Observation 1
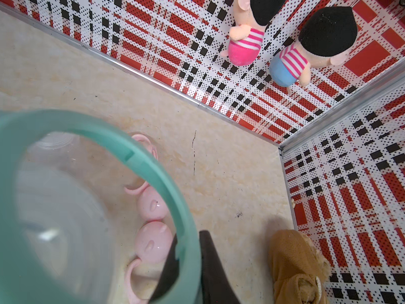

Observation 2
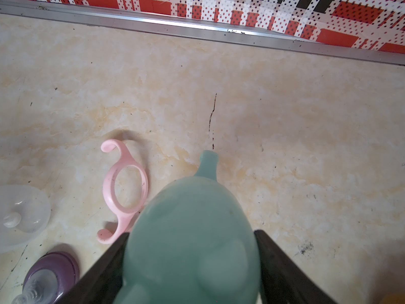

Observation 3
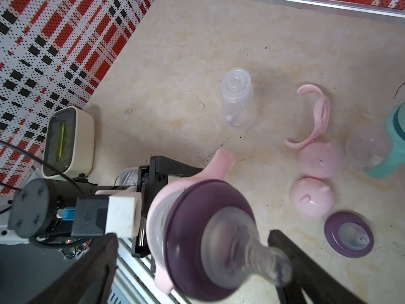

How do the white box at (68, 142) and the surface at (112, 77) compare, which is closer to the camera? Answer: white box at (68, 142)
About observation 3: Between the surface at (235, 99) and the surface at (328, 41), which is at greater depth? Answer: surface at (328, 41)
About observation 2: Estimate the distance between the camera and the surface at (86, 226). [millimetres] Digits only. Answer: 250
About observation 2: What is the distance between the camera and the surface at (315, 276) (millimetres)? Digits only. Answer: 266
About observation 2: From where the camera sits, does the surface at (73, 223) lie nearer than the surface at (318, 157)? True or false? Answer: True
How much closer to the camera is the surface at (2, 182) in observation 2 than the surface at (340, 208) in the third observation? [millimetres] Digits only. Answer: 85
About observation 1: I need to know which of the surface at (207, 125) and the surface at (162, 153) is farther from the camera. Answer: surface at (207, 125)
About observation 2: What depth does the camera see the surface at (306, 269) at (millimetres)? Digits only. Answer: 264
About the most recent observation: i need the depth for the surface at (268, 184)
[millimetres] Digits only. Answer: 375
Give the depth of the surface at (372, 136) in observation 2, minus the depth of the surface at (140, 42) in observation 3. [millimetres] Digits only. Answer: -262
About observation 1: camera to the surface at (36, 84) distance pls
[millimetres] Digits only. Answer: 362
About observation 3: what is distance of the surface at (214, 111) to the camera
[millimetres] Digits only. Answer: 448
